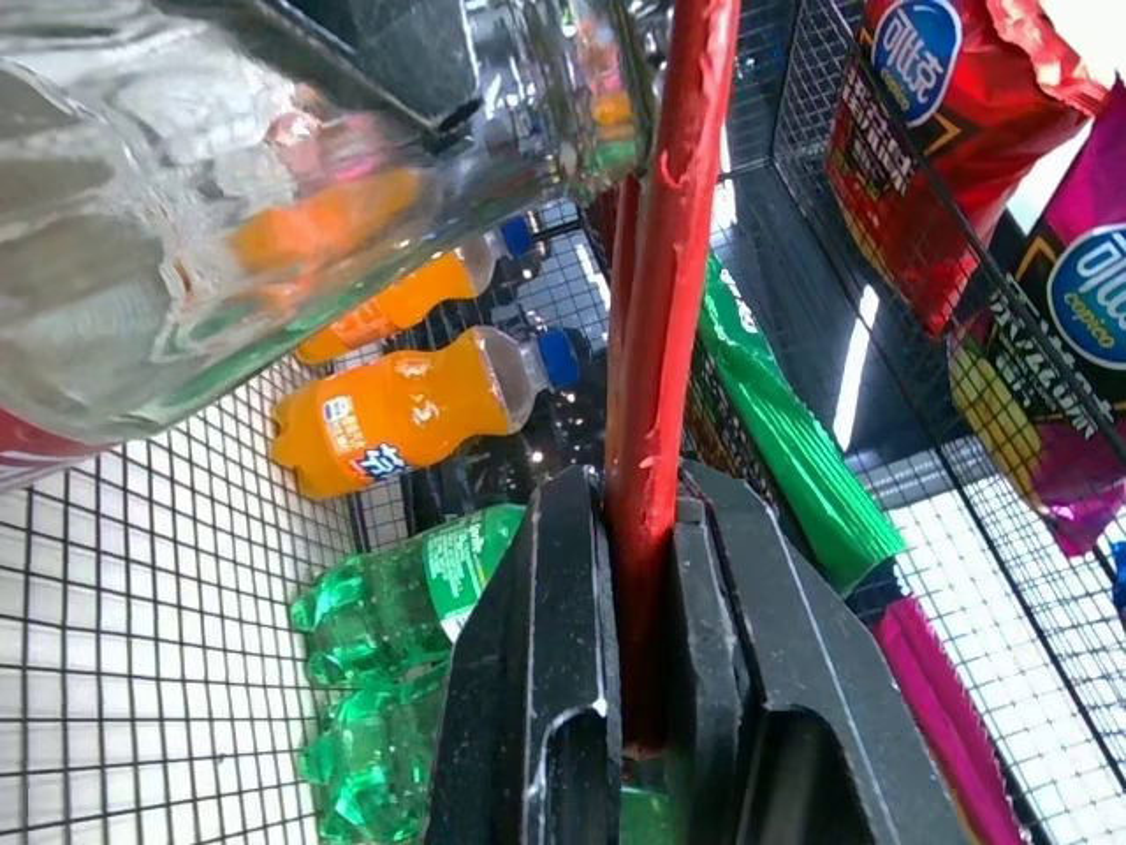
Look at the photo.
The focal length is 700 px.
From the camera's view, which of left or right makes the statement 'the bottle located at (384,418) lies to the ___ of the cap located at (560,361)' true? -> left
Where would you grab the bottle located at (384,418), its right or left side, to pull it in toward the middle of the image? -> right
